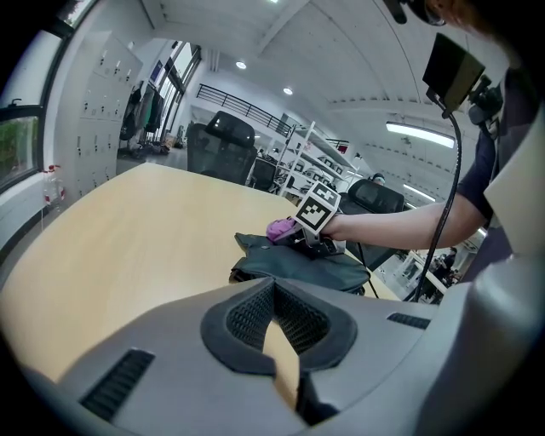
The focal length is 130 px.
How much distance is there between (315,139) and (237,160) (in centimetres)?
214.2

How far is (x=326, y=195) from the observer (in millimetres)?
236

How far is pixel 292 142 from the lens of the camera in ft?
7.967

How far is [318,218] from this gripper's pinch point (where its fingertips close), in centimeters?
15.6

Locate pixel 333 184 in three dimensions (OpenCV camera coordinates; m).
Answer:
(1.634, -0.860, 3.210)

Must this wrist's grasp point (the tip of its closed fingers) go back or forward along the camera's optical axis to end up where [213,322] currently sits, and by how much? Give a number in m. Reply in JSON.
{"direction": "back", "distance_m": 0.061}

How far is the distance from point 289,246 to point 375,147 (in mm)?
4547

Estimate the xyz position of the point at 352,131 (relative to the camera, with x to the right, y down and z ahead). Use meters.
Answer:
(2.241, -2.390, 2.893)

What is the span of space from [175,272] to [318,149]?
126.40 inches

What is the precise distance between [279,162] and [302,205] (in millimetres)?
2688

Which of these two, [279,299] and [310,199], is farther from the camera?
[310,199]

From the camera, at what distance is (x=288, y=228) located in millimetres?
344

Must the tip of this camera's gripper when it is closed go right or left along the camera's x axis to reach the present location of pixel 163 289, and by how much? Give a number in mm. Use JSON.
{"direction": "left", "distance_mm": 171}

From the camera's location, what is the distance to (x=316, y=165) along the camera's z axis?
2753 millimetres

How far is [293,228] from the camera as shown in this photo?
12.69 inches

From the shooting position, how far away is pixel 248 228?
406 mm

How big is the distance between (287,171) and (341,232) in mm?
2363

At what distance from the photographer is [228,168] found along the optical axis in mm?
852

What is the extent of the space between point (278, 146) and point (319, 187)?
5.232 metres

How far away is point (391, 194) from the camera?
0.543 metres

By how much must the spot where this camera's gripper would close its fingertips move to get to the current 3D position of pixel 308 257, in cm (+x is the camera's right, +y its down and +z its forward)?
(7.4, 4.0, 16.8)

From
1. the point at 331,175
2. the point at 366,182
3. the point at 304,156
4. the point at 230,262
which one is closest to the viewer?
the point at 230,262

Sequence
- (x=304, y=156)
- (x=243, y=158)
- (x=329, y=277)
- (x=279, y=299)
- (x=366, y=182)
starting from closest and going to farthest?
1. (x=279, y=299)
2. (x=329, y=277)
3. (x=366, y=182)
4. (x=243, y=158)
5. (x=304, y=156)

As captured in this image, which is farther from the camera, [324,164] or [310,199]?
[324,164]

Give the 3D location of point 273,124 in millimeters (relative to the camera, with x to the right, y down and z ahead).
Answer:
(58, -3674, 4519)

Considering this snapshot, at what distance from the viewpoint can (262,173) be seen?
8.167 ft
